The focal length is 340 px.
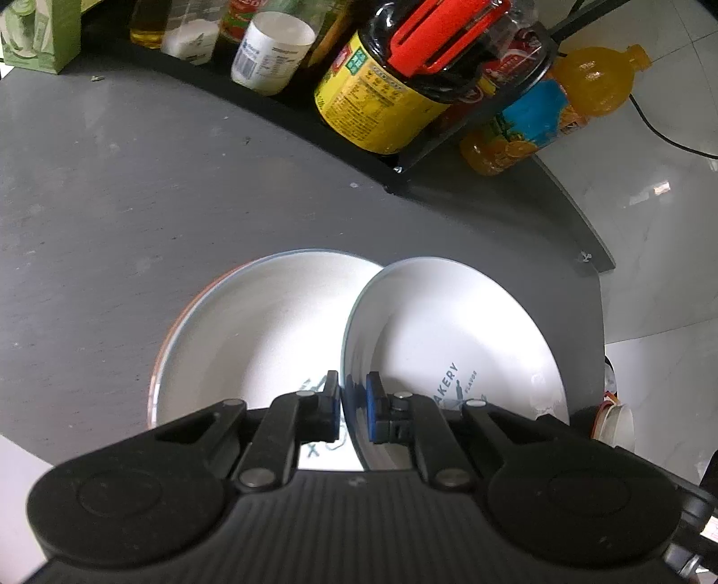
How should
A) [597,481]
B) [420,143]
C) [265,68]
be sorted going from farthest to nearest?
1. [420,143]
2. [265,68]
3. [597,481]

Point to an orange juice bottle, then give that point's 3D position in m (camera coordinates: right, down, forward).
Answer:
(557, 108), at (0.216, -0.203, 0.269)

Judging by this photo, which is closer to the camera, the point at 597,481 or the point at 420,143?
the point at 597,481

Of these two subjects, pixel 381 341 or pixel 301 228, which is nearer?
pixel 381 341

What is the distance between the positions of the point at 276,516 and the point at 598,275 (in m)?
0.836

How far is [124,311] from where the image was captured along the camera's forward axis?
166mm

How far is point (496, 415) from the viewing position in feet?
0.293

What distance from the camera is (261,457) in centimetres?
6.6

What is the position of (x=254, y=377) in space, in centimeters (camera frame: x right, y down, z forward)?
(-6.0, 4.7, 19.0)

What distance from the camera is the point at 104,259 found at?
0.539ft

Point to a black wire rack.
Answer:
(431, 144)

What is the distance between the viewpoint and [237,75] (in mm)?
219

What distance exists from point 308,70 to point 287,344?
22.4 centimetres

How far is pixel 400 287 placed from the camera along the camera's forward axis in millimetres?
189

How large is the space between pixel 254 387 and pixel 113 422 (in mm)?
92

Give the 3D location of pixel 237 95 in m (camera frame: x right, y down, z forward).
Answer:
(-0.095, -0.164, 0.225)

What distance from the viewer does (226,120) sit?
228mm

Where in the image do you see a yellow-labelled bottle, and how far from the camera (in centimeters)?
[382,99], 20.9 centimeters

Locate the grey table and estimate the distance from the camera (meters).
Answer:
(112, 225), 0.170 meters

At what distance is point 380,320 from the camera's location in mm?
182

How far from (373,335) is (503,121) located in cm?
31.1
